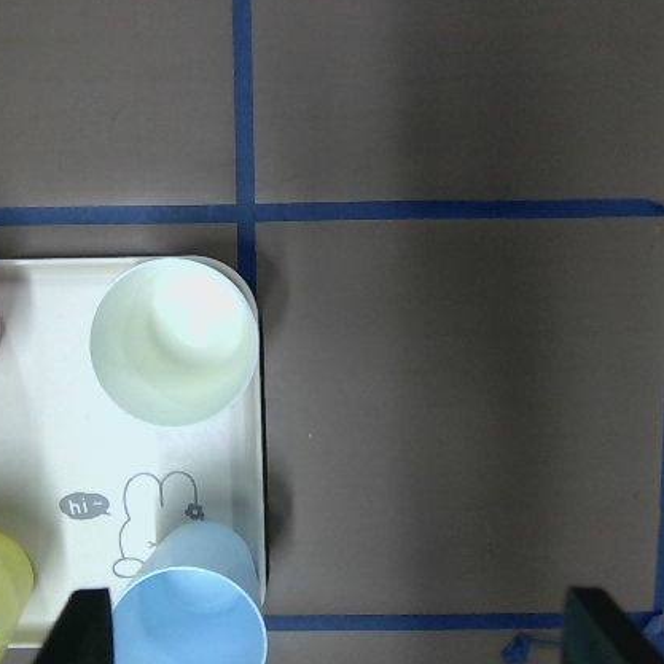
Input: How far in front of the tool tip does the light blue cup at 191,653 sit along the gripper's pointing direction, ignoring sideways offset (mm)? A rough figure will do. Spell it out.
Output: Two hundred thirteen millimetres
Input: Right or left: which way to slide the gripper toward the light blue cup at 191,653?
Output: Left
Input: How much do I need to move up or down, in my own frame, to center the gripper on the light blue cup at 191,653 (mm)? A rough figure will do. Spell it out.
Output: Down one hundred thirty-four millimetres
